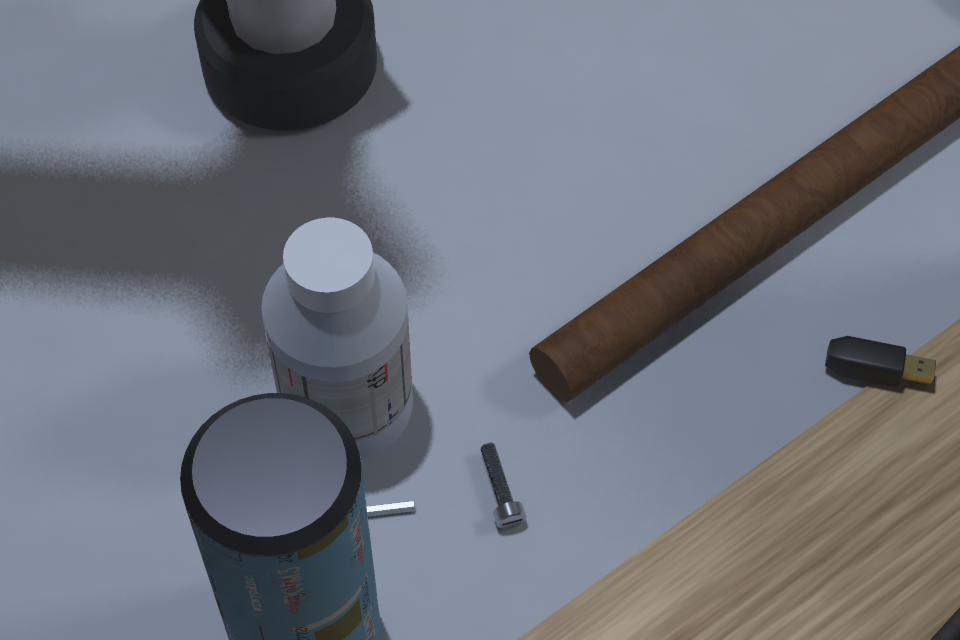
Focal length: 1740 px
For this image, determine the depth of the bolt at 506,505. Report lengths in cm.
63.5 centimeters.
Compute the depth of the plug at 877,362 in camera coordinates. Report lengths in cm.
66.4 centimeters.
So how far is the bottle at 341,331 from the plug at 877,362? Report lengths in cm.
21.3 centimeters.
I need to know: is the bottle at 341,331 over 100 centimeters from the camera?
No.
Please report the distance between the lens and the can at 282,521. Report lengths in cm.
49.7 centimeters.
